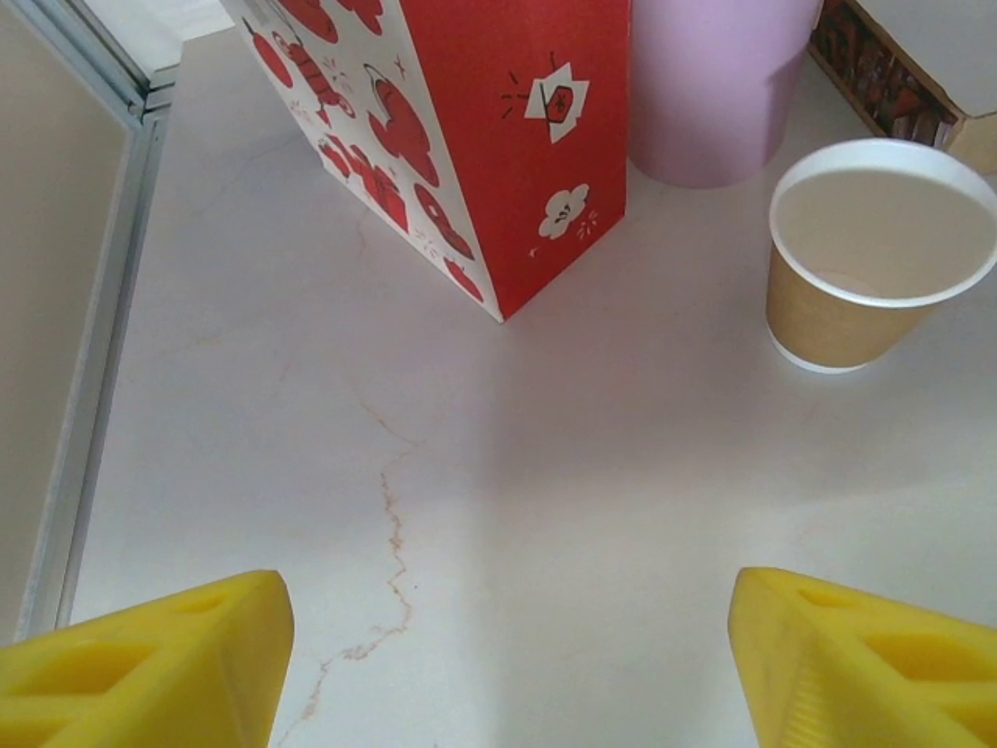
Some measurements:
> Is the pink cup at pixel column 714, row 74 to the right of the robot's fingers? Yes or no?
Yes
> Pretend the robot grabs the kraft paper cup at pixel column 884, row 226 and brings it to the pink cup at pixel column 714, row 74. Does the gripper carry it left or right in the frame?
left
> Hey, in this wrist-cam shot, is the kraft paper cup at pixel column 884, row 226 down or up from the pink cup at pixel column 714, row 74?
down
